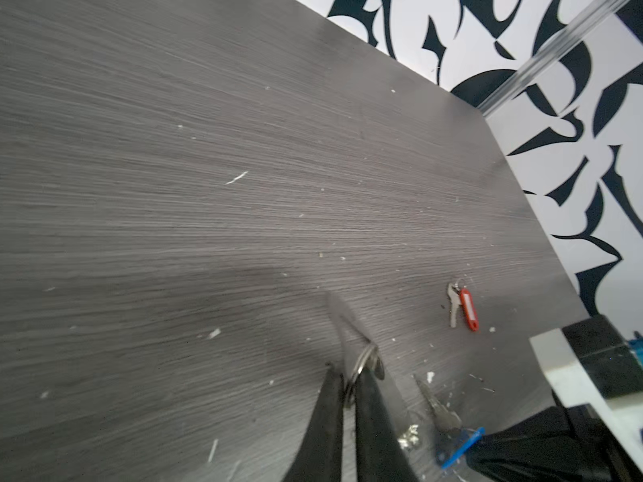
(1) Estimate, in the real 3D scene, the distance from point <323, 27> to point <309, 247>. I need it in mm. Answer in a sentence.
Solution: The Euclidean distance from point <323, 27> to point <309, 247> measures 385 millimeters.
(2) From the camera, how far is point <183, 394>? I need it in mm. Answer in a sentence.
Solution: Seen from the camera, point <183, 394> lies at a depth of 161 millimeters.
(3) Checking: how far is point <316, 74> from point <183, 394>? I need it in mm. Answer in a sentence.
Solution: The direct distance between point <316, 74> and point <183, 394> works out to 363 millimeters.
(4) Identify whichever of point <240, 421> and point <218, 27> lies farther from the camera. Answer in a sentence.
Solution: Depth comparison of point <240, 421> and point <218, 27>: the farther is point <218, 27>.
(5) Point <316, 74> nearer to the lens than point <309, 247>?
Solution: no
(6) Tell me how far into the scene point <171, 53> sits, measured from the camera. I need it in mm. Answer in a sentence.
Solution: Point <171, 53> appears at a camera distance of 255 millimeters.
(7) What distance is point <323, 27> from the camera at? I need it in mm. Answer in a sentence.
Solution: Point <323, 27> lies at roughly 432 millimeters from the camera.
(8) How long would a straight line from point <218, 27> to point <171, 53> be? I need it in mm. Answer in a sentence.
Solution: Point <171, 53> lies at a distance from point <218, 27> of about 80 millimeters.
